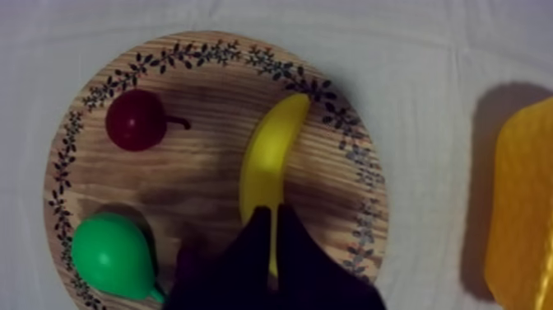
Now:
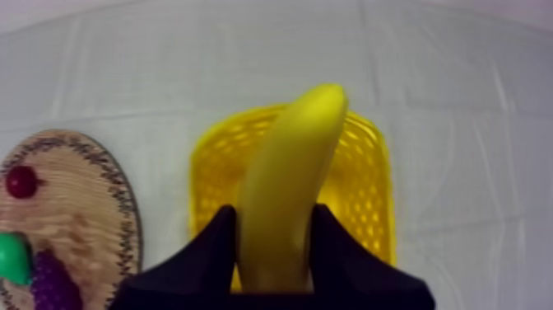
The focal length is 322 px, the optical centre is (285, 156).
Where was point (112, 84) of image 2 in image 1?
out of view
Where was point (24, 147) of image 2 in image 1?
[138, 59]
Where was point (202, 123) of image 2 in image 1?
[462, 66]
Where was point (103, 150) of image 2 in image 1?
[326, 78]
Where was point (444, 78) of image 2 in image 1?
out of view
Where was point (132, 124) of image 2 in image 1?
[364, 44]
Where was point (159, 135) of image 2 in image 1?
[409, 70]
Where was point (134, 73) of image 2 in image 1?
out of view
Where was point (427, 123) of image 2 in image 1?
out of view
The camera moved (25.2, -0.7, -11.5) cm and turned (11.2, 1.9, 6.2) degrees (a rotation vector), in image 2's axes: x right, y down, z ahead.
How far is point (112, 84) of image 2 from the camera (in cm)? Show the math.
Match in image 1: out of view, so can't triangulate
Estimated depth ≈ 39.6 cm
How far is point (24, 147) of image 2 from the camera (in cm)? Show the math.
Match in image 1: (138, 59)
Lens distortion: too large to triangulate
Estimated depth ≈ 35.7 cm
